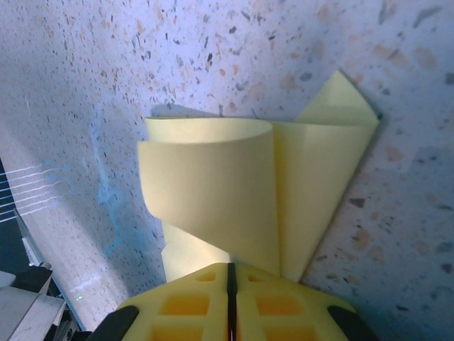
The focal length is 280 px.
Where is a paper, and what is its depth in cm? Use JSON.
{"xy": [252, 188], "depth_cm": 7.2}
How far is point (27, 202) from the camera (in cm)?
43.6
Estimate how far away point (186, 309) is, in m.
0.070
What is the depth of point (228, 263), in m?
0.085
